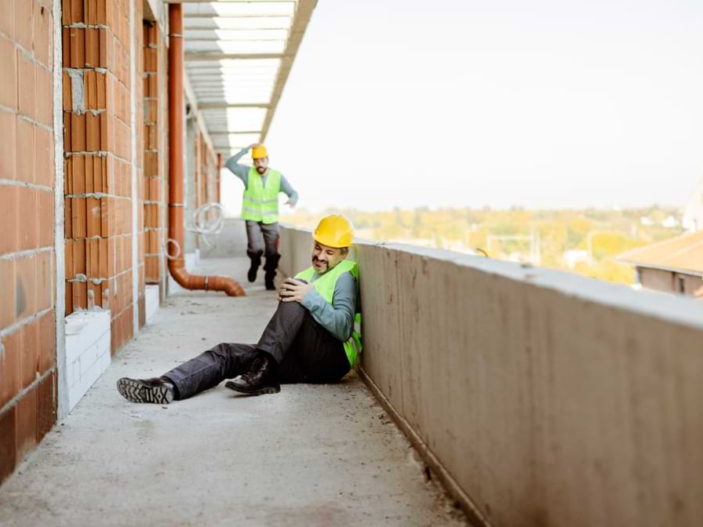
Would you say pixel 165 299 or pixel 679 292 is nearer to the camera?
pixel 165 299

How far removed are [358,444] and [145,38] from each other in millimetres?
6744

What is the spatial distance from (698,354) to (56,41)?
3.58 m

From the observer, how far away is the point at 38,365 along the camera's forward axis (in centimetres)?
376

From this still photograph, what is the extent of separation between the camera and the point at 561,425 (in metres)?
2.04

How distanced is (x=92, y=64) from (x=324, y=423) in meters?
3.13

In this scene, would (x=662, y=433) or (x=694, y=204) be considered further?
(x=694, y=204)

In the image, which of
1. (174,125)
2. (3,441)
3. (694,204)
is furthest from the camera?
(694,204)

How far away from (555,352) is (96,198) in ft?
14.5

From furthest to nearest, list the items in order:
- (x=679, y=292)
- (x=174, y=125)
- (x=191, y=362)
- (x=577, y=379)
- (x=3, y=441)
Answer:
(x=679, y=292) → (x=174, y=125) → (x=191, y=362) → (x=3, y=441) → (x=577, y=379)

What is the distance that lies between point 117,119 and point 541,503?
4826mm

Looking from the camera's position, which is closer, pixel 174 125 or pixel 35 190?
pixel 35 190

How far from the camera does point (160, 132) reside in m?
9.40

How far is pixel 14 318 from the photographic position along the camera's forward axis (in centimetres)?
338

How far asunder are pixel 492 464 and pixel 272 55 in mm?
11397

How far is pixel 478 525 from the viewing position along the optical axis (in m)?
2.71

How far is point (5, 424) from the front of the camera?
3.24m

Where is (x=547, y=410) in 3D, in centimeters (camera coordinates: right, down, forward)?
(49, 37, 212)

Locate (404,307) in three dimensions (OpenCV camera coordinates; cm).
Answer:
(25, 21, 390)

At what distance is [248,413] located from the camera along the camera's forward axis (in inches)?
175

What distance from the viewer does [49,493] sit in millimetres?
3160

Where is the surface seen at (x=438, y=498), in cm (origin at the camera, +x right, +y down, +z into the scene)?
(32, 86, 307)

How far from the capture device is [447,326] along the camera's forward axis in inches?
121
